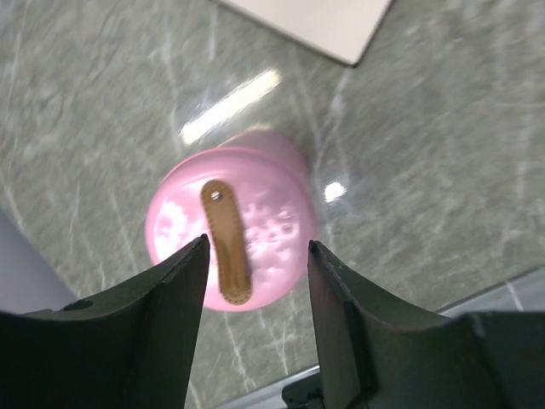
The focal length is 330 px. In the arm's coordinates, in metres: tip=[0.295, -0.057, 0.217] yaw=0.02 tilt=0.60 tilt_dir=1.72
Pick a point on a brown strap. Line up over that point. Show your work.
Brown strap: pixel (223, 243)
Spot straight below the gripper: (269, 214)
Gap right in the image ≈ -0.026 m
Gap up in the image ≈ -0.017 m
Image right, in the arm's axes = (cos(yaw), sin(yaw)) = (cos(0.02), sin(0.02)) = (1.000, 0.020)
Image up, in the arm's axes = (-sin(yaw), cos(yaw)) = (-0.020, 1.000)
Move = gap right · image right + gap up · image up = -0.026 · (1.000, 0.020) + (-0.017) · (-0.020, 1.000) = (-0.026, -0.018) m
Goal = tip + move = (0.295, -0.057) + (-0.026, -0.018) = (0.269, -0.075) m
Distance to move = √((-0.026)² + (-0.018)²) = 0.032 m
Lined up before the move (within 0.02 m)? 0.032 ≥ 0.02, so no
